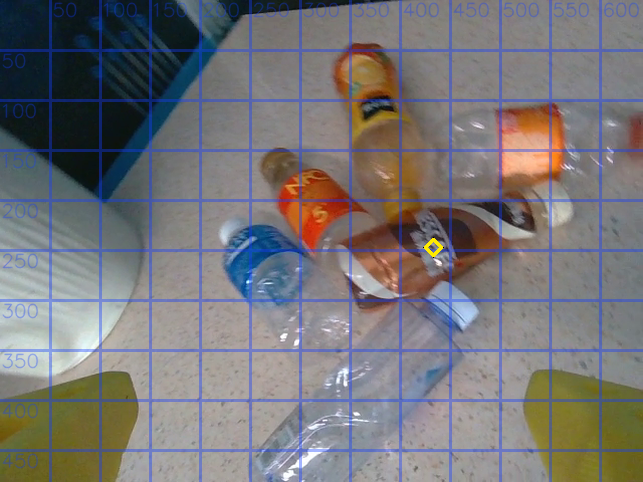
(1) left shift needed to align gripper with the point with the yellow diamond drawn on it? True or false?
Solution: False
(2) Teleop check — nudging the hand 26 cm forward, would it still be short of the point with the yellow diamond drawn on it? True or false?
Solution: False
